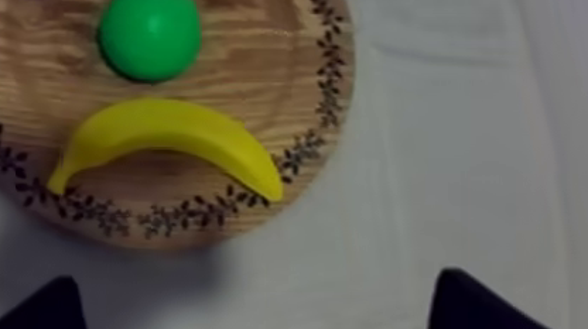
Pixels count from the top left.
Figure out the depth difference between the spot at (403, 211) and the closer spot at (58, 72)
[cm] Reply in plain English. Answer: About 11.0 centimeters.
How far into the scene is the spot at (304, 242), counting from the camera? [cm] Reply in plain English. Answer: That's 39.4 centimeters.
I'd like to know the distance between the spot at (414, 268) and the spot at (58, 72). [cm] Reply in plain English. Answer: It's about 30.9 centimeters.
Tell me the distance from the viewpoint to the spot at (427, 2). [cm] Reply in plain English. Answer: The camera is 47.4 centimeters from the spot at (427, 2).
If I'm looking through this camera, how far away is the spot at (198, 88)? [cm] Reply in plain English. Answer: Its depth is about 36.9 centimeters.
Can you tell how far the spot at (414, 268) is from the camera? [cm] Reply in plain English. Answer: It's roughly 43.7 centimeters from the lens.
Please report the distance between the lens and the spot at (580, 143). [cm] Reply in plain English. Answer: It's 51.4 centimeters away.
